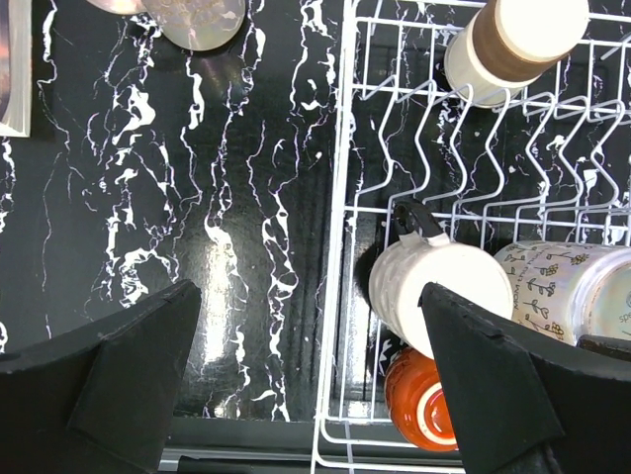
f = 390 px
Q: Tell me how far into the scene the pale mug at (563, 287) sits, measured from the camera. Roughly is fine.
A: roughly 25 cm
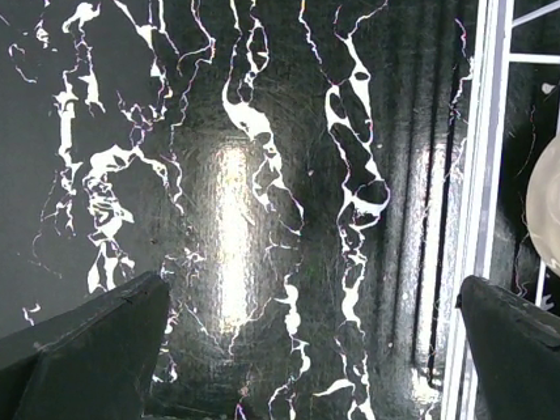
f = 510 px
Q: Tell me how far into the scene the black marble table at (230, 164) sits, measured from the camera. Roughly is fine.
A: roughly 28 cm
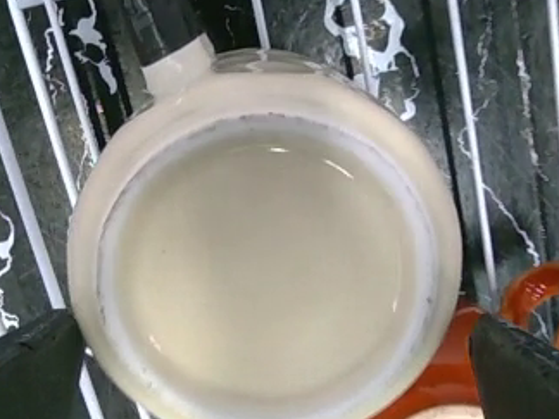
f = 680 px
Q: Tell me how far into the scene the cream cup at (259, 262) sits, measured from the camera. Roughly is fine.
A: roughly 13 cm
